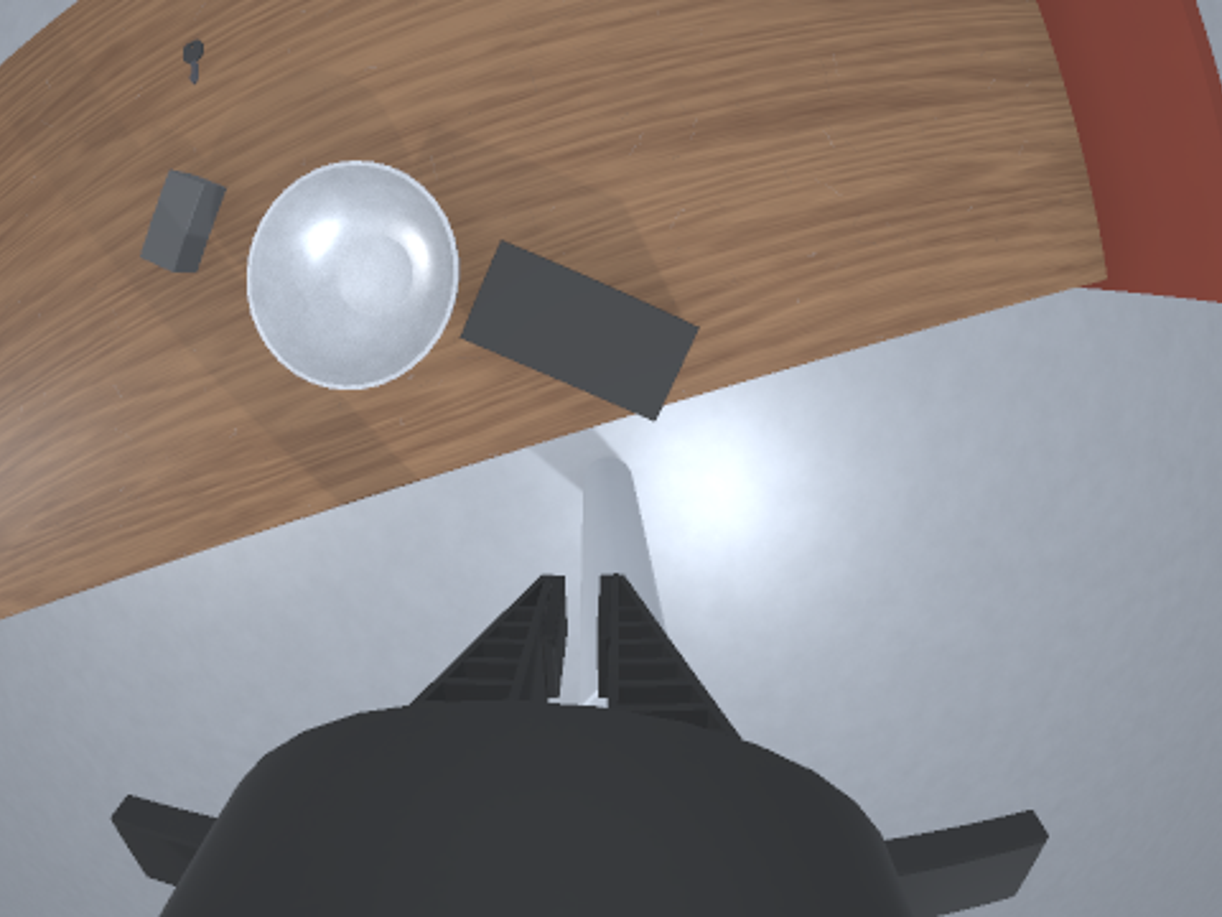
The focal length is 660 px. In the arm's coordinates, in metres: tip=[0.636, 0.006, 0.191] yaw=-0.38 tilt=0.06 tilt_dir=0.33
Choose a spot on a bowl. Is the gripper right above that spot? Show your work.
Bowl: pixel (352, 276)
Spot straight below the gripper: (586, 389)
Gap right in the image ≈ -0.168 m
Gap up in the image ≈ 0.079 m
Image right, in the arm's axes = (cos(yaw), sin(yaw)) = (cos(-0.38), sin(-0.38)) = (0.929, -0.371)
Image up, in the arm's axes = (-sin(yaw), cos(yaw)) = (0.371, 0.929)
Move = gap right × image right + gap up × image up = -0.168 × (0.929, -0.371) + 0.079 × (0.371, 0.929) = (-0.127, 0.136) m
Target = tip + move = (0.636, 0.006) + (-0.127, 0.136) = (0.509, 0.142) m
Distance to move = √((-0.127)² + 0.136²) = 0.186 m
Lined up (within 0.02 m)? 0.186 ≥ 0.02, so no
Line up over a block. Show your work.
Block: pixel (182, 222)
Spot straight below the gripper: (586, 389)
Gap right in the image ≈ -0.297 m
Gap up in the image ≈ 0.133 m
Image right, in the arm's axes = (cos(yaw), sin(yaw)) = (cos(-0.38), sin(-0.38)) = (0.929, -0.371)
Image up, in the arm's axes = (-sin(yaw), cos(yaw)) = (0.371, 0.929)
Move = gap right × image right + gap up × image up = -0.297 × (0.929, -0.371) + 0.133 × (0.371, 0.929) = (-0.227, 0.234) m
Target = tip + move = (0.636, 0.006) + (-0.227, 0.234) = (0.409, 0.240) m
Distance to move = √((-0.227)² + 0.234²) = 0.326 m
Lined up to begin with (within 0.02 m)? 0.326 ≥ 0.02, so no
